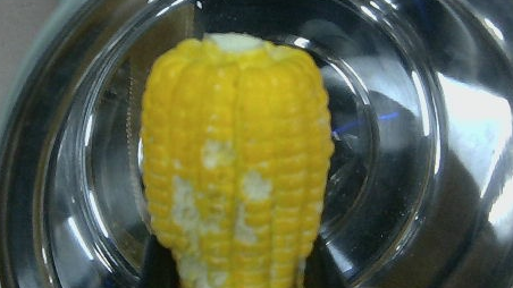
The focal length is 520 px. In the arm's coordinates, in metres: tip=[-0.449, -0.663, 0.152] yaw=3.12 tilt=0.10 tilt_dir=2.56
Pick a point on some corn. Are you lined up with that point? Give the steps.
Corn: pixel (238, 146)
Spot straight below the gripper: (233, 266)
Offset right in the image ≈ -0.003 m
Offset up in the image ≈ 0.046 m
Image right, in the arm's axes = (cos(yaw), sin(yaw)) = (cos(3.12), sin(3.12)) = (-1.000, 0.022)
Image up, in the arm's axes = (-sin(yaw), cos(yaw)) = (-0.022, -1.000)
Move = offset right · image right + offset up · image up = -0.003 · (-1.000, 0.022) + 0.046 · (-0.022, -1.000) = (0.002, -0.046) m
New position = tip + move = (-0.449, -0.663) + (0.002, -0.046) = (-0.447, -0.709) m
Length of the move = √(0.002² + (-0.046)²) = 0.046 m
Lined up (within 0.02 m)? 0.046 ≥ 0.02, so no
